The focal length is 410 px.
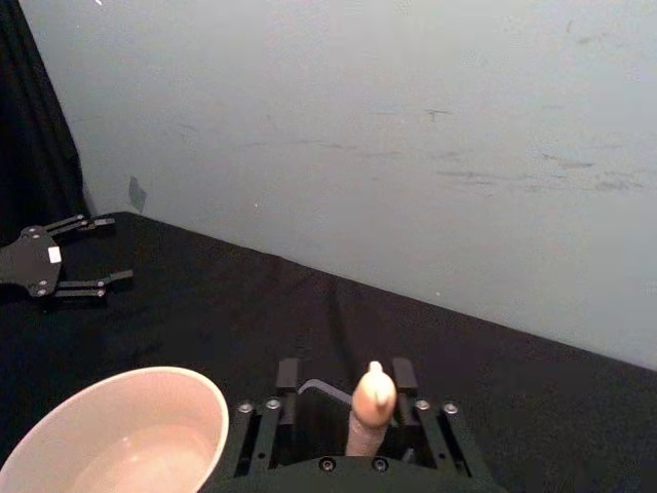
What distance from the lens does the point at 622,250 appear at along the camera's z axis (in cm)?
35.1

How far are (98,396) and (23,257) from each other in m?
0.148

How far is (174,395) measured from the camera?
0.301 meters

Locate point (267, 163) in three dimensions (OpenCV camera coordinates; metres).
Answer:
(-0.081, -0.115, 0.559)

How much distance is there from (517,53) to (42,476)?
467 mm

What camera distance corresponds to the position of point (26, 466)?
24.7 cm

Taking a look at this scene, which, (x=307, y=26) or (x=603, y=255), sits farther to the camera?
(x=307, y=26)

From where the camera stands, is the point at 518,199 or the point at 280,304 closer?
the point at 518,199

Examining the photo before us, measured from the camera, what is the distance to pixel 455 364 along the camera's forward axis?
0.389 meters

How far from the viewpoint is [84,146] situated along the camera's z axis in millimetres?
849

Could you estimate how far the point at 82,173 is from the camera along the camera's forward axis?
90.7cm

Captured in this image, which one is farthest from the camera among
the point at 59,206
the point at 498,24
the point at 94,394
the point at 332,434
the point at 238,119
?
the point at 59,206

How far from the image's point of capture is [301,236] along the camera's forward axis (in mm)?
576

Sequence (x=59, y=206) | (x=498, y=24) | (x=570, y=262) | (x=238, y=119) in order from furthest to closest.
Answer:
(x=59, y=206) → (x=238, y=119) → (x=570, y=262) → (x=498, y=24)

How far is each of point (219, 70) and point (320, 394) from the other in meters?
0.478

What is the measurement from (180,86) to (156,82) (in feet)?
0.191

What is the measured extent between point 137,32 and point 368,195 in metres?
0.445

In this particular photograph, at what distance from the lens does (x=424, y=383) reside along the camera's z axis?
1.219 feet

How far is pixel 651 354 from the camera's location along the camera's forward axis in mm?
372

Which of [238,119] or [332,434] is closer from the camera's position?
[332,434]

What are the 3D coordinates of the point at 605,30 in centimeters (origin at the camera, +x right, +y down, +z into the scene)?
(20.9, -16.2, 30.0)

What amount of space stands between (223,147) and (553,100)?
43.2cm

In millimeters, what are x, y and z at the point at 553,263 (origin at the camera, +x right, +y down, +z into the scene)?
(221, 16, 390)
